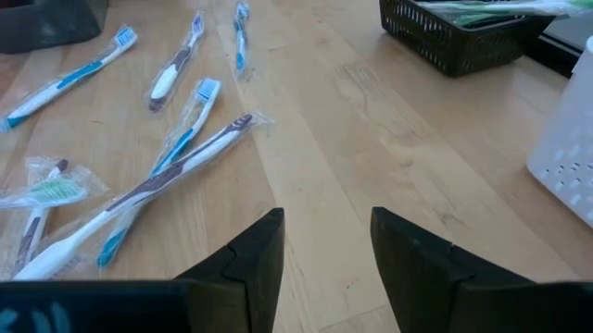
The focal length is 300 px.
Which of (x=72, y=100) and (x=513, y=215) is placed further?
(x=72, y=100)

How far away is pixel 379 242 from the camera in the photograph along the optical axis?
3.79 inches

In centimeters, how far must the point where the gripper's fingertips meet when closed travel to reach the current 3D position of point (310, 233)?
7.7

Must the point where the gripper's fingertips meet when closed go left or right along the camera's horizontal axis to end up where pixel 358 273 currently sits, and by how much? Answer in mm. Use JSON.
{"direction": "right", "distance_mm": 22}

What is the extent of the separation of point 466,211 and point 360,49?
0.23 meters

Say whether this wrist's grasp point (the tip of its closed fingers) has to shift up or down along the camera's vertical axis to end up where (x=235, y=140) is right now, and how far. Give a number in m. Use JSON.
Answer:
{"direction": "up", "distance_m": 0.041}

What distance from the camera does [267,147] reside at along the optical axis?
0.24 metres

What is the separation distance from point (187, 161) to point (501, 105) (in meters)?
0.26

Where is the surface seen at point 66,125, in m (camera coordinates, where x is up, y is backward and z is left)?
(0.039, -0.272, 0.213)

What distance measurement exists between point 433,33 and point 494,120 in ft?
0.33

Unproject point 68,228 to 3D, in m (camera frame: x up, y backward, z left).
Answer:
(-0.040, -0.194, 0.151)

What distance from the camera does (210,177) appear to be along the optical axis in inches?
8.65

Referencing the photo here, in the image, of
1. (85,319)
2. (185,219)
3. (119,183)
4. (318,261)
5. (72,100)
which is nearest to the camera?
(85,319)

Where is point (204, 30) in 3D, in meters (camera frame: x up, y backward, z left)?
(0.186, -0.401, 0.127)

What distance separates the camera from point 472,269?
61 millimetres

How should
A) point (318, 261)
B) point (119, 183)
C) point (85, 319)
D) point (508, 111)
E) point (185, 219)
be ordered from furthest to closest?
point (508, 111)
point (119, 183)
point (185, 219)
point (318, 261)
point (85, 319)

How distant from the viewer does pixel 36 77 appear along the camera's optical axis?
1.104 feet

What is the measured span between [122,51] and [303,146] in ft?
0.93

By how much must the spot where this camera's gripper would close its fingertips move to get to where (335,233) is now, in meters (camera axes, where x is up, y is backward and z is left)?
(-0.021, -0.073, -0.012)

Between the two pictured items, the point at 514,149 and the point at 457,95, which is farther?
the point at 457,95

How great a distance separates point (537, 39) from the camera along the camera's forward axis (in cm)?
29.4

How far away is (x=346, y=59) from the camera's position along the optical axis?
32.8cm

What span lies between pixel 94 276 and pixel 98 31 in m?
0.38

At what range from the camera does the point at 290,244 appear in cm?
17.9

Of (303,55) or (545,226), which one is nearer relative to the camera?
(545,226)

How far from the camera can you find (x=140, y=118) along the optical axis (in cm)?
27.3

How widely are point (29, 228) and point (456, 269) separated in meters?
0.24
